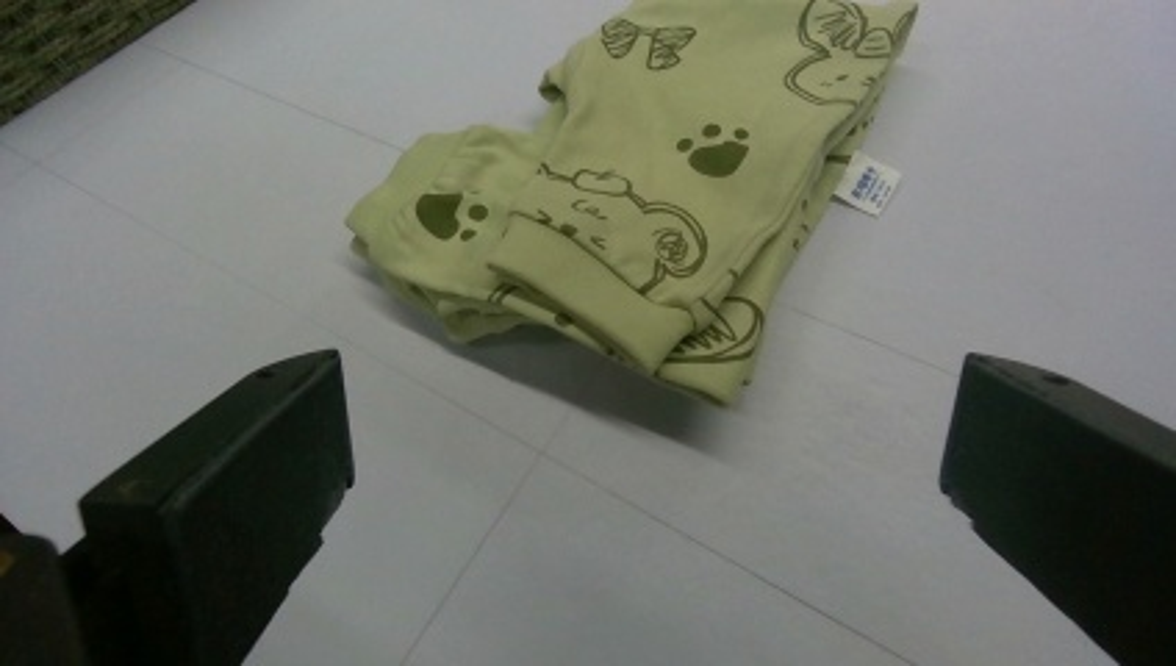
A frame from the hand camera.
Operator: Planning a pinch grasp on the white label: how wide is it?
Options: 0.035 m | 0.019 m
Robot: 0.019 m
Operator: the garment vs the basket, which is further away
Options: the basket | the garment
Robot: the basket
